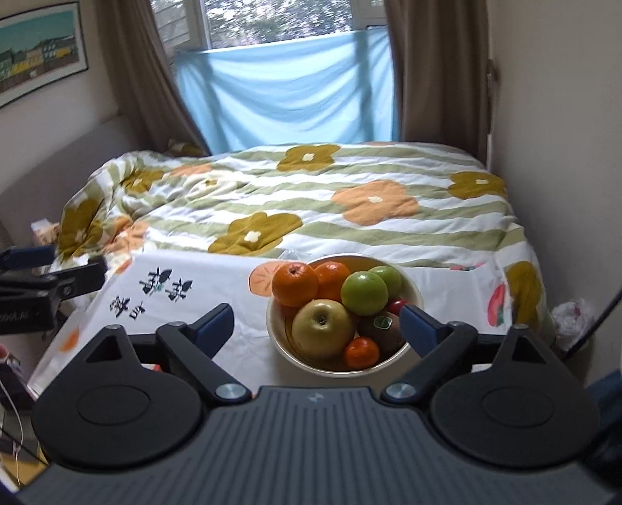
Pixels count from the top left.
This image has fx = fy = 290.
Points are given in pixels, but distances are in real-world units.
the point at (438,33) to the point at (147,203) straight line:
156 centimetres.
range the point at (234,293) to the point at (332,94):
141 centimetres.
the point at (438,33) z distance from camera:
101 centimetres.
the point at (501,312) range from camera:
31 centimetres.
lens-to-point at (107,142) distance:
134 centimetres.
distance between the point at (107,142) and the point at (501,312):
192 centimetres.
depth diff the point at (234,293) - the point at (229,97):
-113 centimetres.
